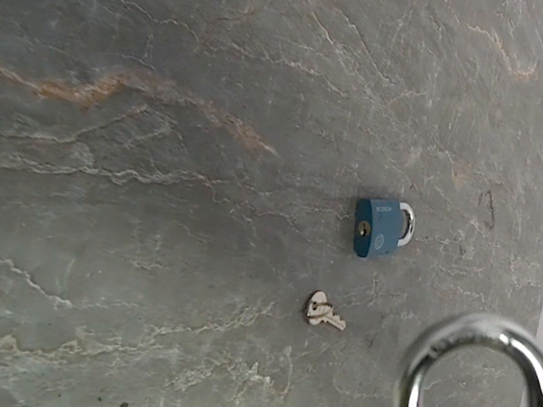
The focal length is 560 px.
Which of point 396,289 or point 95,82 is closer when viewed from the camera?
point 95,82

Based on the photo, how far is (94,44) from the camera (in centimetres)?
26.4

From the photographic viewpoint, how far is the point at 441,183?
46.8 cm

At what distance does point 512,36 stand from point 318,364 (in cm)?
38.3

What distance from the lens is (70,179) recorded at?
264 mm

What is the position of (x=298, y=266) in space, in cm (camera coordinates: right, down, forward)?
(1.9, 3.6, 35.8)

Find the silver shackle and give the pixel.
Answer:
(472,374)

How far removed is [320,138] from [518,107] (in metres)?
0.32

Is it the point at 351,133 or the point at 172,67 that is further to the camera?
the point at 351,133

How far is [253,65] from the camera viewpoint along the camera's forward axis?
1.048 ft

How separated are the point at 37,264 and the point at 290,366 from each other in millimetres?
157

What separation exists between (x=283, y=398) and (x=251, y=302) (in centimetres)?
6.5

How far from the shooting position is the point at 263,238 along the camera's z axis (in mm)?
337

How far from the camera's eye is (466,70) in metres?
0.48

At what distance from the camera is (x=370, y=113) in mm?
391

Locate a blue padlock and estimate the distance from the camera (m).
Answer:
(380, 229), 0.386 m

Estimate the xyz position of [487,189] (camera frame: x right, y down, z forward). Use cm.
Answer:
(21.3, -1.2, 53.2)

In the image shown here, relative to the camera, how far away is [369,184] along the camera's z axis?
39.9 centimetres

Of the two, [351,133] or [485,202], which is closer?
[351,133]
